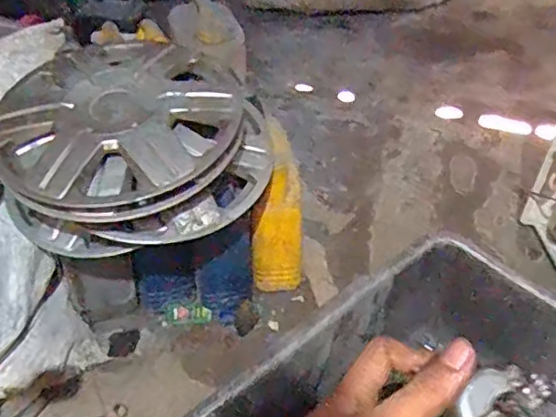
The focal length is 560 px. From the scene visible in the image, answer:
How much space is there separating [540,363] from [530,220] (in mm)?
792

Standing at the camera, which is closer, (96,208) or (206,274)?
(96,208)

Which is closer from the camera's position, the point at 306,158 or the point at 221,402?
the point at 221,402

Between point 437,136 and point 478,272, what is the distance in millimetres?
1039

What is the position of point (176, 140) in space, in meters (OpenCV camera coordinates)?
(-0.131, -0.088, 0.724)

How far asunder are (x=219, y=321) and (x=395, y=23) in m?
1.27

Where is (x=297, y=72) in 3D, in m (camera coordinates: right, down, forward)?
(0.058, -0.401, 1.650)

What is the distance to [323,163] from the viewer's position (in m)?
1.33

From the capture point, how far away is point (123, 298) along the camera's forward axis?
3.186ft

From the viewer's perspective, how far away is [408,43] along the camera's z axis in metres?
1.80

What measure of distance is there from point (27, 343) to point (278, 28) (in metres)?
1.26

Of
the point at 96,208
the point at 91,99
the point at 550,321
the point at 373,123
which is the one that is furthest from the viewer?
the point at 373,123

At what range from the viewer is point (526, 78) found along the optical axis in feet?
5.55

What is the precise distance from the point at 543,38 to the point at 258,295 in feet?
4.71

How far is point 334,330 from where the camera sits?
428mm

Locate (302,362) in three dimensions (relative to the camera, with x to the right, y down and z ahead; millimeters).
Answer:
(18, 113, 411)

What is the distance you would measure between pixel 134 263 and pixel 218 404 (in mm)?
649

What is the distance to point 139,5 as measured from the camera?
139.7 cm

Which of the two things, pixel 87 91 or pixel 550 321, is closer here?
pixel 550 321

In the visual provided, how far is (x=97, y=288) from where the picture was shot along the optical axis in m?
0.96

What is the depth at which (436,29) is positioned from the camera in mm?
1872

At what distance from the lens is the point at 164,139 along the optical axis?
2.371ft

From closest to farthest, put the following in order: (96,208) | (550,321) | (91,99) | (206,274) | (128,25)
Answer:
(550,321) < (96,208) < (91,99) < (206,274) < (128,25)
